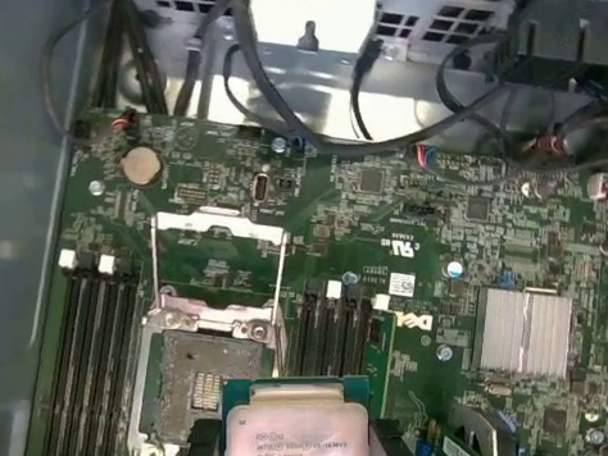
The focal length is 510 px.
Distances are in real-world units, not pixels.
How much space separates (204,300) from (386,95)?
6.05 inches

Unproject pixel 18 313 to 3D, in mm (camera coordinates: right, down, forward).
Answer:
(-138, 41, 235)

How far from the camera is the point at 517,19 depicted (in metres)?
0.22

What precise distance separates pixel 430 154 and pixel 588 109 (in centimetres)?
8.3

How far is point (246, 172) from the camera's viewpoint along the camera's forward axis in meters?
0.27

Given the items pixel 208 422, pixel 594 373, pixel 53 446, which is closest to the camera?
pixel 208 422

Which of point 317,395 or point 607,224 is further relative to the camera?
point 607,224

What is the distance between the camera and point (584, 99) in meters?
0.28

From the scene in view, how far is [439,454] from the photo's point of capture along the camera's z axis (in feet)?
0.80

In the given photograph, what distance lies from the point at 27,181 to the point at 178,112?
0.304ft

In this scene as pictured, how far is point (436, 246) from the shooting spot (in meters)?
0.28

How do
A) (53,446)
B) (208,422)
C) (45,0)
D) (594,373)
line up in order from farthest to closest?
1. (594,373)
2. (53,446)
3. (45,0)
4. (208,422)

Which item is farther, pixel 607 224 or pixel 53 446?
pixel 607 224

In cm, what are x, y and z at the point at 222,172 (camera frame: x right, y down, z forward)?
(-4.4, -3.0, 27.3)

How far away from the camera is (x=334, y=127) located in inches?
11.51

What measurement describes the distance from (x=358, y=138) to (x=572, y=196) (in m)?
0.12

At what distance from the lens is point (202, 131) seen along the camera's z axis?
0.900 ft

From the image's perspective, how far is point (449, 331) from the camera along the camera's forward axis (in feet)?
0.89

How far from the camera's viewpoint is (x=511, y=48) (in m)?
0.22

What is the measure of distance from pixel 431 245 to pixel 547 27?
114 millimetres

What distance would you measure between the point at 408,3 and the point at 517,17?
0.06 m

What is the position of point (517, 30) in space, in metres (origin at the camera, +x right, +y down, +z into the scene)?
(0.086, -0.080, 0.214)

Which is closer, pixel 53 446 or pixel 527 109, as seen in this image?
pixel 53 446
